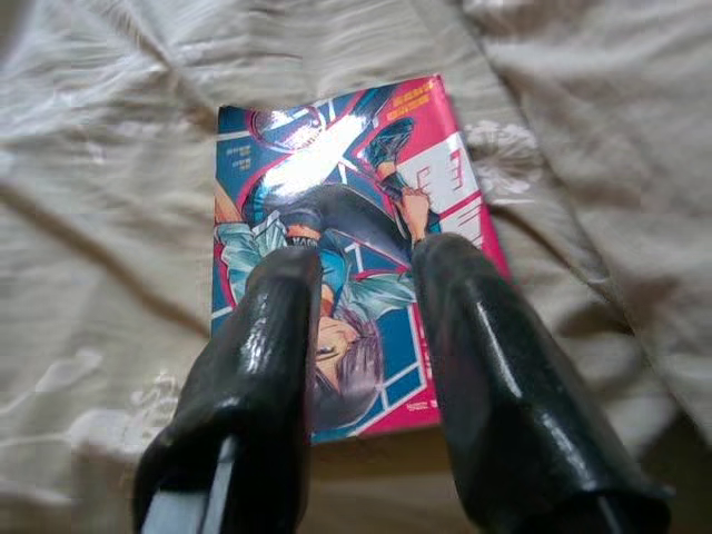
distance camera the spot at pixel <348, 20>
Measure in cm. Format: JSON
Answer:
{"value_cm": 35.6}
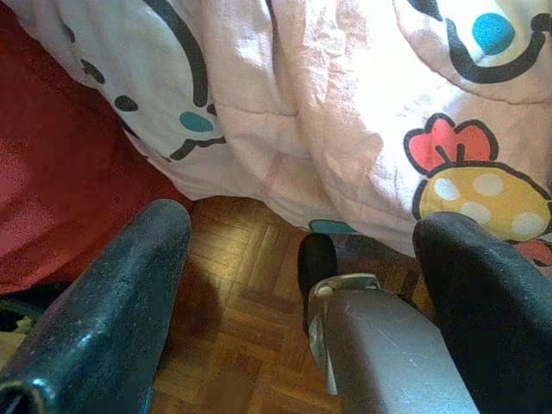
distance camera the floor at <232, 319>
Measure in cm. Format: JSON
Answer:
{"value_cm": 64.8}
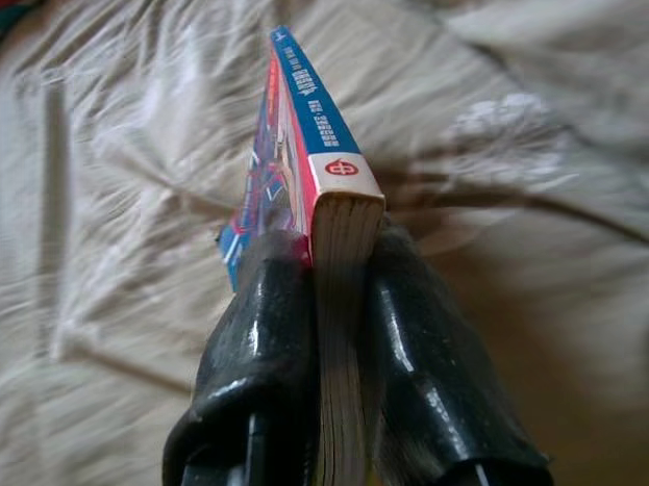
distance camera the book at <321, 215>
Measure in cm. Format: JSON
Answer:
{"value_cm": 7.0}
